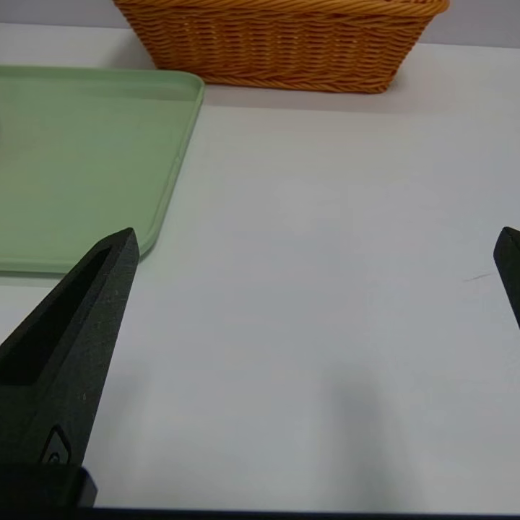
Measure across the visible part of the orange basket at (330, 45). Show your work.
True size: about 24.0 cm
Opposite edges: (144, 46), (412, 46)
Size in pixels = 412 - 144 = 268 px
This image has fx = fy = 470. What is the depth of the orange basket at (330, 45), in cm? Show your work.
Distance from the camera = focal length * true size / size in pixels = 470 * 24.0 / 268 = 42.1 cm
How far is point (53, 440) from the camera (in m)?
0.073
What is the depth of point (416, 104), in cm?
43.6
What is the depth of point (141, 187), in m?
0.320
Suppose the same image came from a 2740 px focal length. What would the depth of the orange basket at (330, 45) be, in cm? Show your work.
Distance from the camera = focal length * true size / size in pixels = 2740 * 24.0 / 268 = 245.4 cm
